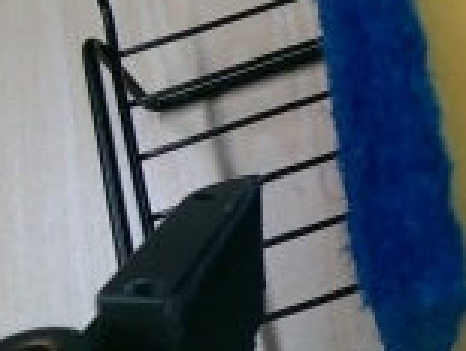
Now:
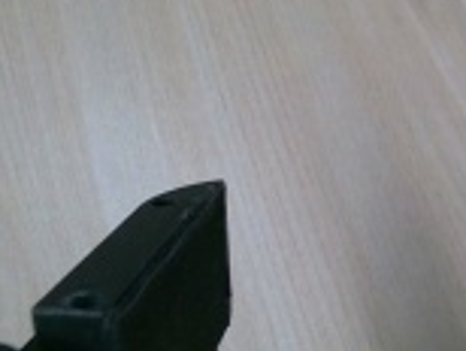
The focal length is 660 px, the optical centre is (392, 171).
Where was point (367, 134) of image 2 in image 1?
out of view
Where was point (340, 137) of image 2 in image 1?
out of view
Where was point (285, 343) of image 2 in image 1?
out of view
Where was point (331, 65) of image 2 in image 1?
out of view
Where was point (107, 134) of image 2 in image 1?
out of view
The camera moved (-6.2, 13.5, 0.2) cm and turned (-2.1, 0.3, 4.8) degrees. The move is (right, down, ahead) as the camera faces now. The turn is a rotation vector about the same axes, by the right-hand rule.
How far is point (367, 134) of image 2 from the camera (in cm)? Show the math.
Same point in image 1: out of view, so can't triangulate
Depth by eye ≈ 16.7 cm
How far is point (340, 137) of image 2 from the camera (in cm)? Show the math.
Same point in image 1: out of view, so can't triangulate
Depth by eye ≈ 16.7 cm
